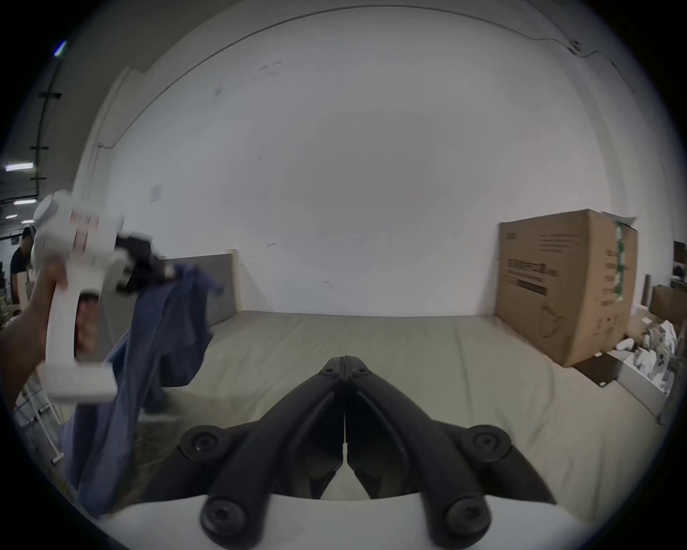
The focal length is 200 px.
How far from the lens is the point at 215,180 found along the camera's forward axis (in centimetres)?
111.8

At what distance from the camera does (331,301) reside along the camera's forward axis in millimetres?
1081

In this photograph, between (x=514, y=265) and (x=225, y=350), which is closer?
(x=225, y=350)

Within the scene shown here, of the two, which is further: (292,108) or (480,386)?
(292,108)

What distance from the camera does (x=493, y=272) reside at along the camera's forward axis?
0.90m

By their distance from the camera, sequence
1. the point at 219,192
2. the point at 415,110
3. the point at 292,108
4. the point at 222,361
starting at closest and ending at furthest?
the point at 222,361, the point at 415,110, the point at 292,108, the point at 219,192

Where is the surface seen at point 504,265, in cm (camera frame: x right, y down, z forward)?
(82.8, -4.8, 83.2)

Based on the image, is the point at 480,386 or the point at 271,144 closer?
the point at 480,386

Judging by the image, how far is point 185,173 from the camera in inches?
45.86

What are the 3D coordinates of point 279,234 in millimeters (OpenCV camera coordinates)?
(-353, -226, 1084)

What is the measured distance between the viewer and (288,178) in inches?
40.62

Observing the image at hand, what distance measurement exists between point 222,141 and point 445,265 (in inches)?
65.03

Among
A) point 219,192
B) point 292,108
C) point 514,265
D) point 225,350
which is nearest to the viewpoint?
point 225,350

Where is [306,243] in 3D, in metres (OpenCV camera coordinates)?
(-0.197, -0.170, 1.064)

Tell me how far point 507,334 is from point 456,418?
56.7 cm

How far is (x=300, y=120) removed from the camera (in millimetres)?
970

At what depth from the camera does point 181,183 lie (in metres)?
1.18

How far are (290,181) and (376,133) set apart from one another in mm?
546

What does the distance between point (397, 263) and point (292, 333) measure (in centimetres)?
60.0

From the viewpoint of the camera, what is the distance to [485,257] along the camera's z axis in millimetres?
902

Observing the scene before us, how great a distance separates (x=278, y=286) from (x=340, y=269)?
14.73 inches

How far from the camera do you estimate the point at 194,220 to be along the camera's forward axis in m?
1.19

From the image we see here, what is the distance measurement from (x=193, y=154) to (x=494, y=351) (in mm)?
2179
